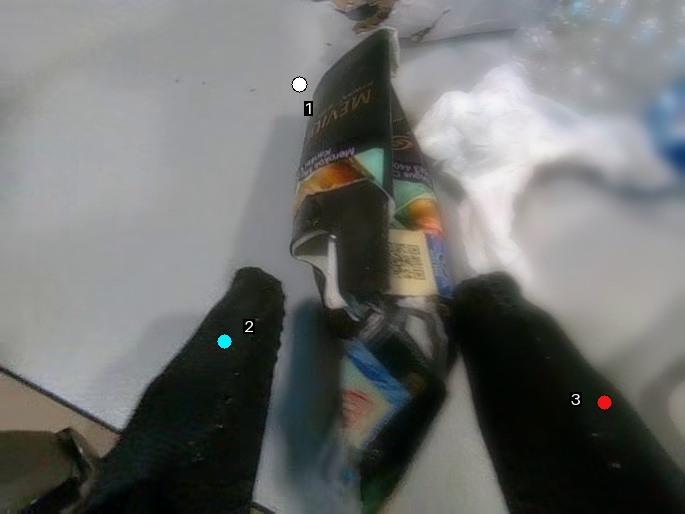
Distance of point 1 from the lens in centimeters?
16 centimeters
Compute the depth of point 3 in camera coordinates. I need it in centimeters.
6 centimeters
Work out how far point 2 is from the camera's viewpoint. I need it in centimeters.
7 centimeters
